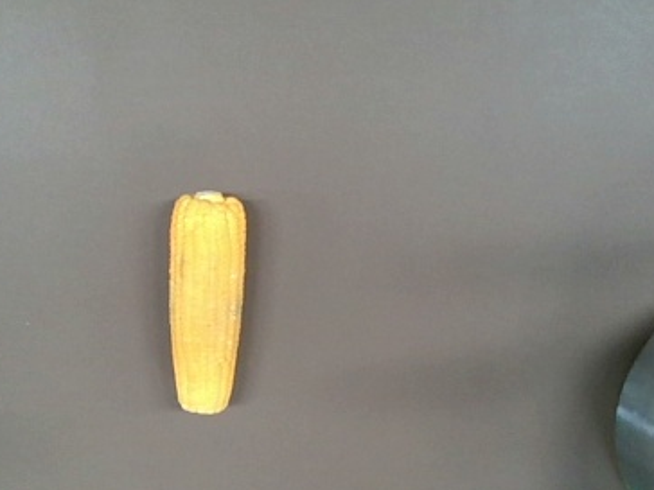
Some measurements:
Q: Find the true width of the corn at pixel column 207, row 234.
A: Close to 0.049 m.
